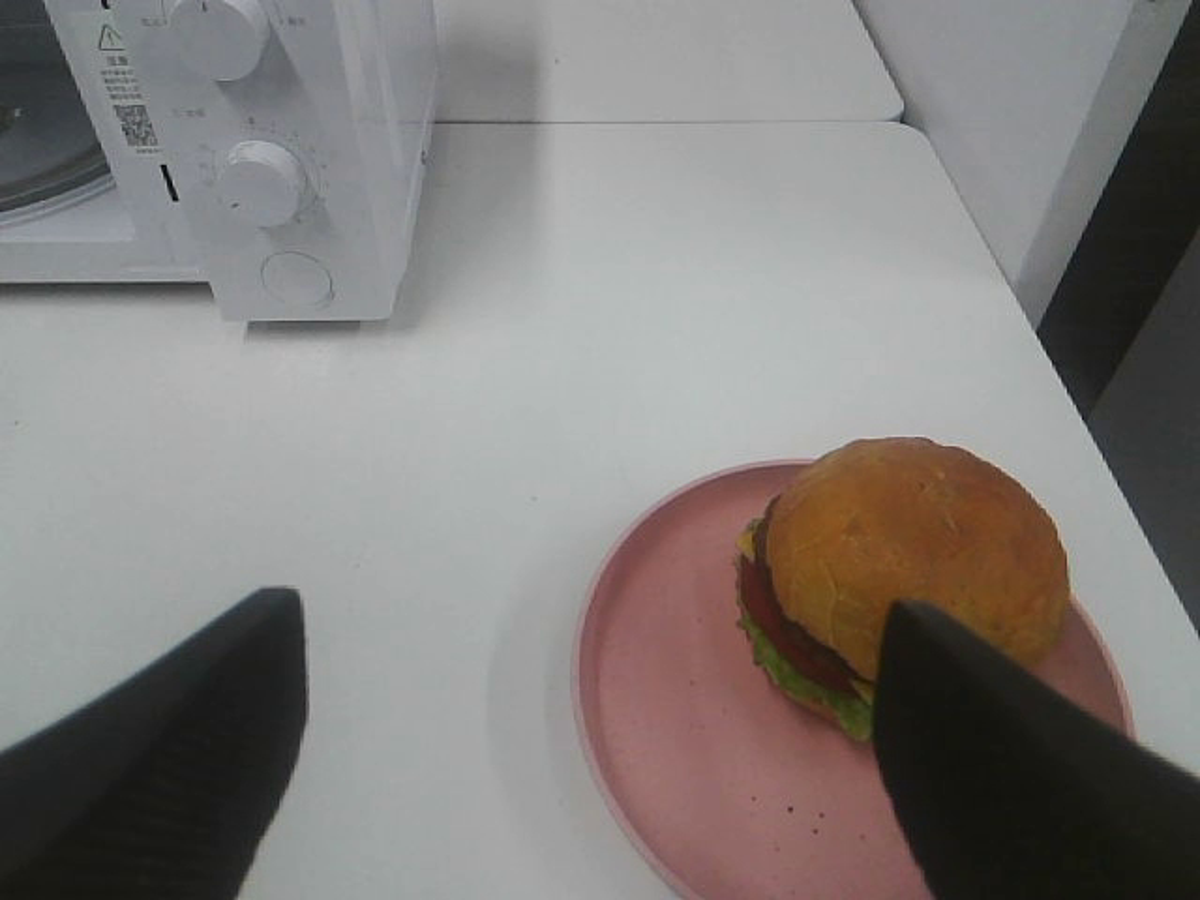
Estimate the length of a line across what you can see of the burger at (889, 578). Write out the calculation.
Actual size ~ 11.6 cm
Endpoints: (750, 643), (1043, 508)
Size in pixels = sqrt((1043 - 750)**2 + (643 - 508)**2) = 323 px
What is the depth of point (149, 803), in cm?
7.8
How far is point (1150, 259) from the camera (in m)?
1.116
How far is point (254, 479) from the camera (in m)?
0.456
